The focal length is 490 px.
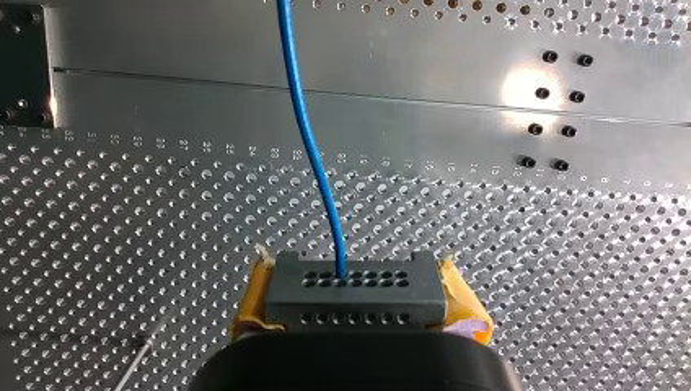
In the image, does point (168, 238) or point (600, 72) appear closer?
point (600, 72)

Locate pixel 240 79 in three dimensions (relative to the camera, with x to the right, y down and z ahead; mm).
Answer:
(-91, -111, 417)

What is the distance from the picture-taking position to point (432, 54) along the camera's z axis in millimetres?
413

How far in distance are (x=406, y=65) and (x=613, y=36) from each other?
0.173 meters

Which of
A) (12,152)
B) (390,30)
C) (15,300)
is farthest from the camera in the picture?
(15,300)

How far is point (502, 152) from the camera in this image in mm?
439

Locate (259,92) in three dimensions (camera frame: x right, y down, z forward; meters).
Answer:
(-0.075, -0.100, 0.421)

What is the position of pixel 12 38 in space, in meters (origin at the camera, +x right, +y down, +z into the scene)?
(-0.275, -0.140, 0.402)

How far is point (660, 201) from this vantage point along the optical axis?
0.455 m

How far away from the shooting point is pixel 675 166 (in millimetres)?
445

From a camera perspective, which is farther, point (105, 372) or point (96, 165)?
point (105, 372)

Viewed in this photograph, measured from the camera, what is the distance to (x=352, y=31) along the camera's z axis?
40.6 cm

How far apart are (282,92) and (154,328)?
10.50 inches

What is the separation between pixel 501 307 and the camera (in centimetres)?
48.8

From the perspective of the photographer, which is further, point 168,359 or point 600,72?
point 168,359

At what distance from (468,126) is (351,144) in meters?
0.104

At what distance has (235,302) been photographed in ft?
1.581

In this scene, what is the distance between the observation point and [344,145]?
0.436 m

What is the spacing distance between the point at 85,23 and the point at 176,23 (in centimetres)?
7.4

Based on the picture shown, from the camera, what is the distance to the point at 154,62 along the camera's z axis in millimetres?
412

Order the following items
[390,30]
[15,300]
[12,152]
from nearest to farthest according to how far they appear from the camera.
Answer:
[390,30]
[12,152]
[15,300]

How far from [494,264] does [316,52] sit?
256 mm

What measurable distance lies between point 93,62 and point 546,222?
1.388 feet
